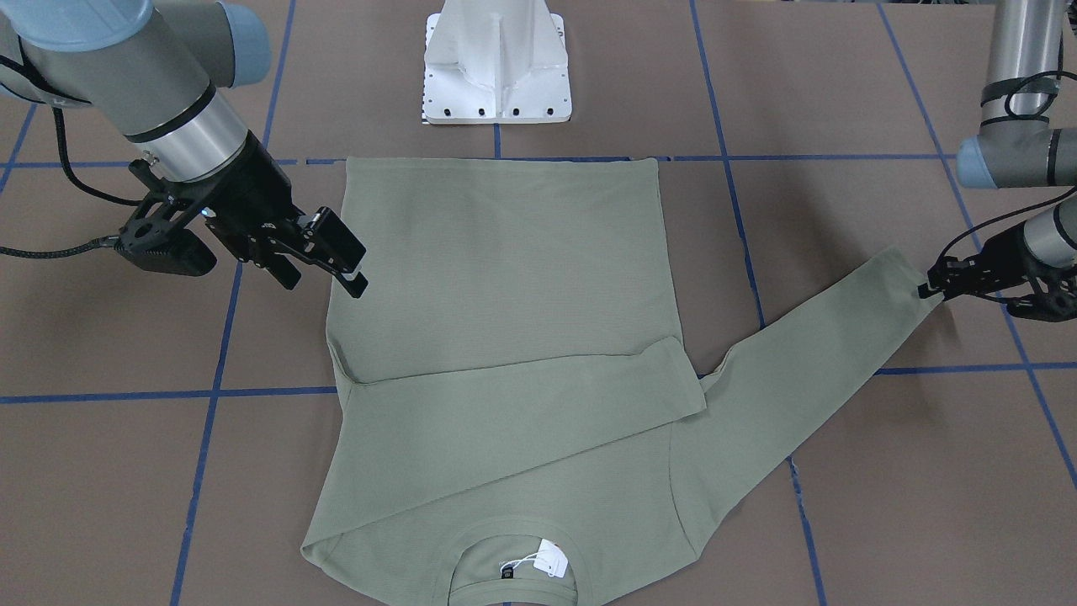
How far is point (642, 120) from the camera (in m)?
1.055
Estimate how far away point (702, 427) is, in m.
0.815
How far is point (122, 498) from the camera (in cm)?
75.2
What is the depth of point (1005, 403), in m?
0.856
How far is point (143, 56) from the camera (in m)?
0.385
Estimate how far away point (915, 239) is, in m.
0.972
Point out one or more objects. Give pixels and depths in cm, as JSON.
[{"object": "white paper price tag", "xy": [550, 559], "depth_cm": 73.8}]
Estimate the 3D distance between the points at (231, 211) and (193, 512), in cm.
48.3
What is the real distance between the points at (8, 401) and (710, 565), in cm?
96.8
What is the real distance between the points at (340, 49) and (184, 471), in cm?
77.5
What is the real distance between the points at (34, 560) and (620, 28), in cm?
123.6
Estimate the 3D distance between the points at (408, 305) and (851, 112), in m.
0.879
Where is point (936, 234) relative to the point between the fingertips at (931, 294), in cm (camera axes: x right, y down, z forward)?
4.5, -10.2, 5.5
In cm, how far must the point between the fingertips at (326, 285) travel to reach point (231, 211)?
14.3
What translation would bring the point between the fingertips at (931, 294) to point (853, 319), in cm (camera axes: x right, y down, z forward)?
-13.6, 4.0, -2.4
